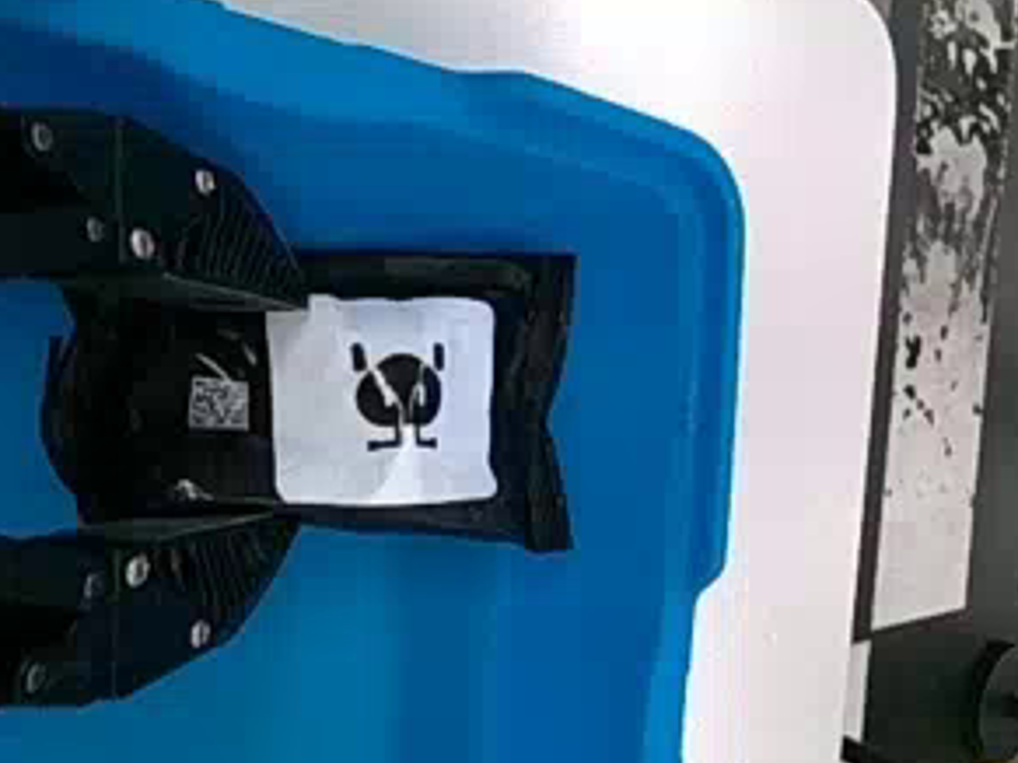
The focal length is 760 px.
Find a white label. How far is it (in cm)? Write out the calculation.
Pixel: (463, 320)
Endpoints: (271, 400), (491, 400)
Span in pixels = 491 - 271 = 220 px
True span ≈ 6.0 cm
Distance = focal length * true span / span in pixels = 760 * 6.0 / 220 = 20.7 cm
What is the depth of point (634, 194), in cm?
19.9
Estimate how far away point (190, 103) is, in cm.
14.4
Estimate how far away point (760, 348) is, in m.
0.318
